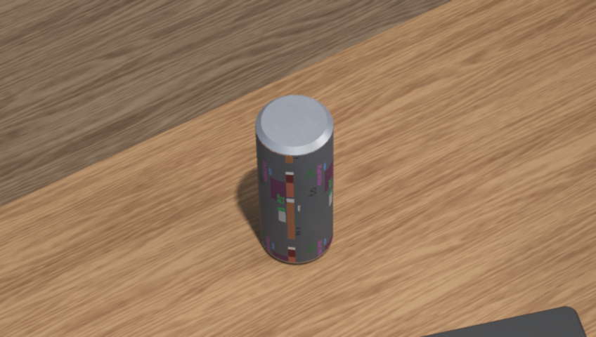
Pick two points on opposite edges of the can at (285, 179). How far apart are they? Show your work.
Real size ~ 5.2 cm
Opposite edges: (258, 179), (332, 179)
Size in pixels = 332 - 258 = 74 px
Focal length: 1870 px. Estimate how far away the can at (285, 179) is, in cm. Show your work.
Distance from the camera = focal length * real size / size in pixels = 1870 * 5.2 / 74 = 131.4 cm
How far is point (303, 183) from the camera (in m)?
1.280
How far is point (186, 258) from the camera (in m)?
1.362
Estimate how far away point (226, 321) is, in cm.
132.8
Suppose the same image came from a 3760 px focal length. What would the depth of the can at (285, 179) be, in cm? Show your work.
Distance from the camera = focal length * real size / size in pixels = 3760 * 5.2 / 74 = 264.2 cm
